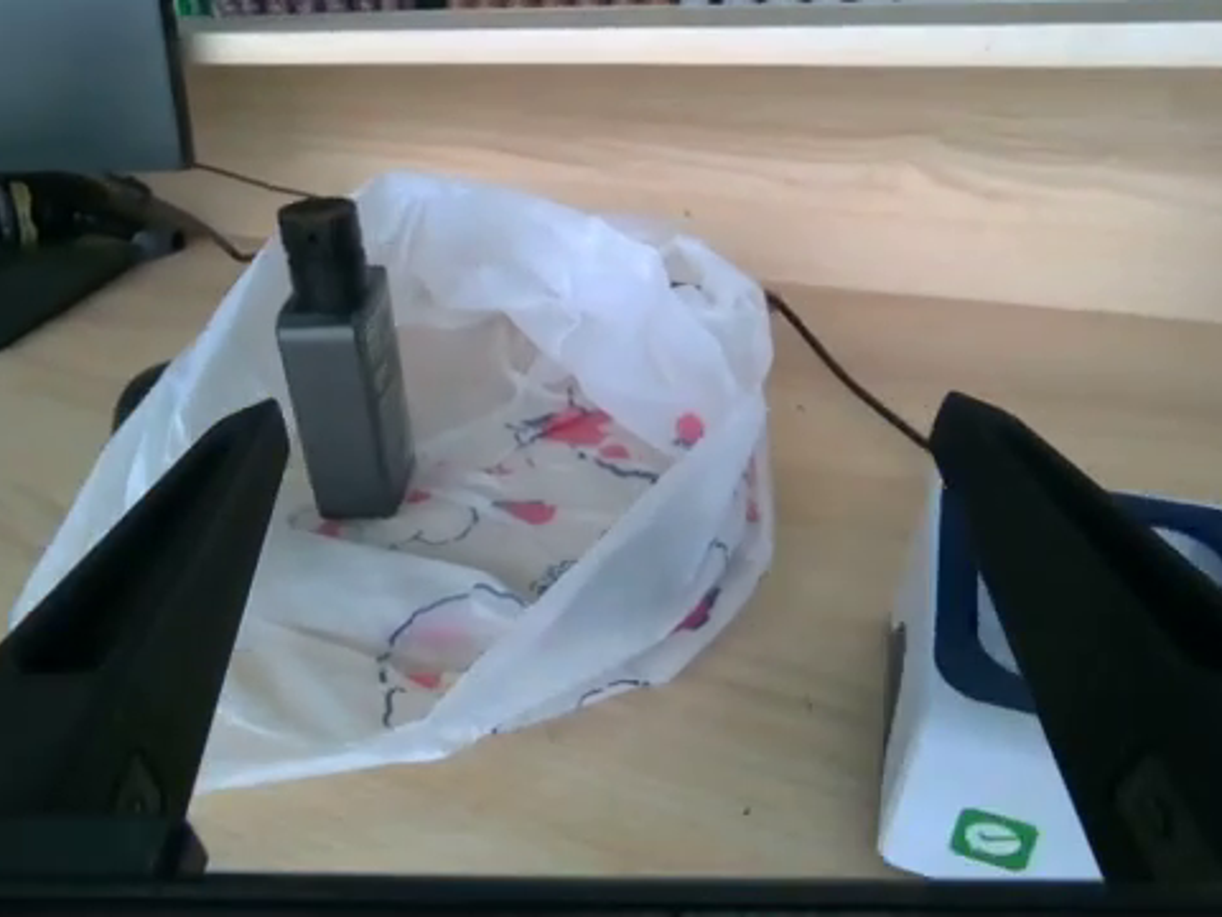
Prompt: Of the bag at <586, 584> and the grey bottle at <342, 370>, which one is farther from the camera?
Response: grey bottle

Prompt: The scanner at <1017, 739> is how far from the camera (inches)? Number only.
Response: 8.2

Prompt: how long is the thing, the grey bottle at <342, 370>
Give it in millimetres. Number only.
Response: 137

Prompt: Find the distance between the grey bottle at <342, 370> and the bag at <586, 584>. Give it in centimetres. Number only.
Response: 13.3

